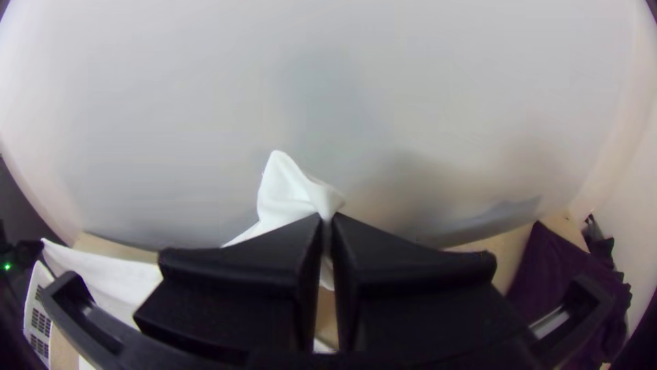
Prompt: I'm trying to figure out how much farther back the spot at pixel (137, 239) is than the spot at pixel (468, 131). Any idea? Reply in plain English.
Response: I'd say 12.0 centimetres.

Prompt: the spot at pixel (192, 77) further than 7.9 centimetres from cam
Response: Yes

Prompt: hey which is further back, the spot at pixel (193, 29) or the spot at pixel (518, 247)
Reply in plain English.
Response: That would be the spot at pixel (518, 247).

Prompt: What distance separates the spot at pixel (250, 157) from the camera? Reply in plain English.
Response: Maybe 25.1 centimetres.

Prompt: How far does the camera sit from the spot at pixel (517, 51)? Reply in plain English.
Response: Estimated at 17.7 centimetres.

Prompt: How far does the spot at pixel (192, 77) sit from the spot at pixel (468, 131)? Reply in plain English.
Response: Approximately 30.4 centimetres.

